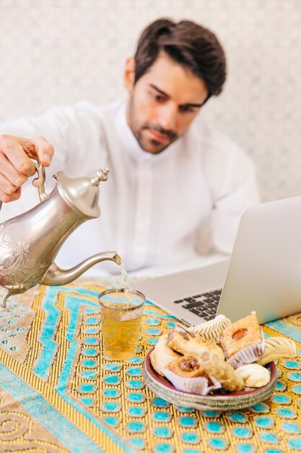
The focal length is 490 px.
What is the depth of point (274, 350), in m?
0.742
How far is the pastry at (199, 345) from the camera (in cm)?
68.3
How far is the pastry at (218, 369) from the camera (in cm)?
64.3
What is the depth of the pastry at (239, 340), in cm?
70.1
